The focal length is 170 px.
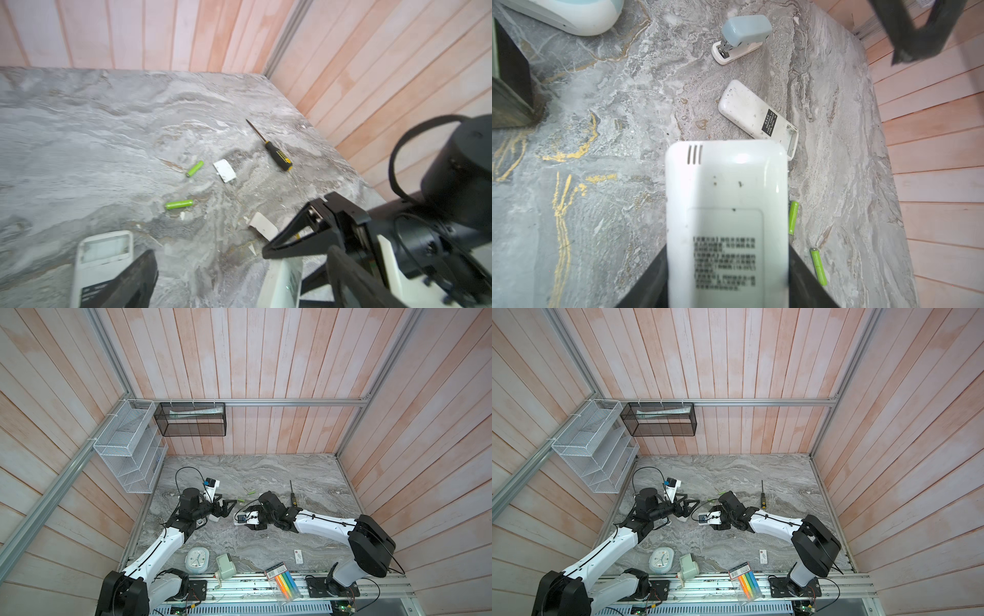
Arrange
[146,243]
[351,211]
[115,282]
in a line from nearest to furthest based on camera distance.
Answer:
[115,282] < [351,211] < [146,243]

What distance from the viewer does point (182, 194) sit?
0.994ft

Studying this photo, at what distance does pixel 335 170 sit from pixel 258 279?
44.7 cm

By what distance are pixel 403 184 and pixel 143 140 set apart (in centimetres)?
82.9

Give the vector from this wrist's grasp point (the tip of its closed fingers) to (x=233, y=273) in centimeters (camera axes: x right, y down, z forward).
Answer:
(-1.1, 11.3, 17.2)

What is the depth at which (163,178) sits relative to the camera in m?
0.305

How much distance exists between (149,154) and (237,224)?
0.204 meters

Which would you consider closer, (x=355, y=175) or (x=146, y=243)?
(x=146, y=243)

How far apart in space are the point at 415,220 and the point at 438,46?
2.046 feet

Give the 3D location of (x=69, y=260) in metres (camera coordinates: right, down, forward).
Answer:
(-0.200, 0.111, 0.201)

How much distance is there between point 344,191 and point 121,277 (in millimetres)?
587

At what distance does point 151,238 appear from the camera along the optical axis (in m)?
0.247

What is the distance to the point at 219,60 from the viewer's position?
61.9 centimetres

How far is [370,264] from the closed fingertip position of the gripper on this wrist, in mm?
129

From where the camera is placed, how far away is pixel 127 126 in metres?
0.335

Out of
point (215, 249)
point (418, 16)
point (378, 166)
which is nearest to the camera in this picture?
point (215, 249)

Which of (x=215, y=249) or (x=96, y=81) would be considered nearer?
(x=215, y=249)

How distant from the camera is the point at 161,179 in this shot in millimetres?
303

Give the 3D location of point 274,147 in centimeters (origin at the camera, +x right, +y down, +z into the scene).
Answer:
(9.1, -3.1, 46.9)

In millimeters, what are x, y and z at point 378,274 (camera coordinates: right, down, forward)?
(117, 92, 146)

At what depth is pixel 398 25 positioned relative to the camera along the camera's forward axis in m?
0.525

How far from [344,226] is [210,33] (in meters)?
0.590

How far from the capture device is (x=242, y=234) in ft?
1.011

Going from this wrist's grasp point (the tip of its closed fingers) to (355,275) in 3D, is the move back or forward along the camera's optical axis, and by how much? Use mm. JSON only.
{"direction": "back", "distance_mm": 23}

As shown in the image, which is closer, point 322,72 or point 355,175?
point 355,175

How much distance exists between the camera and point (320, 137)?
0.675m

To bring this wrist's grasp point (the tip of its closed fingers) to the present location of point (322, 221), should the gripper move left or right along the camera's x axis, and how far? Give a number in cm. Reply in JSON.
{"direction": "right", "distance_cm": 7.7}
